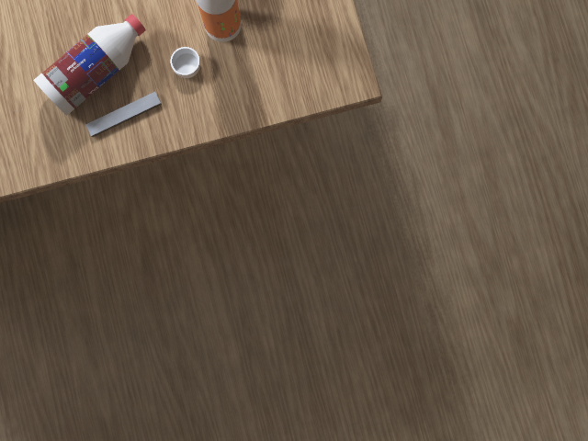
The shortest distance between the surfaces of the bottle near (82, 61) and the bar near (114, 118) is 0.026 m.
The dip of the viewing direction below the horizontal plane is 83 deg.
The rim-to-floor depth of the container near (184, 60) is 0.018 m.
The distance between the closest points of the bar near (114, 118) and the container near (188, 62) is 0.040 m.
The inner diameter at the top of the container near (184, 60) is 0.038 m.
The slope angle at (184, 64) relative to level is 0 deg.
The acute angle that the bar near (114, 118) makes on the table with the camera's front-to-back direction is 65 deg.
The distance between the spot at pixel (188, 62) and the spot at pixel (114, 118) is 0.136 m.
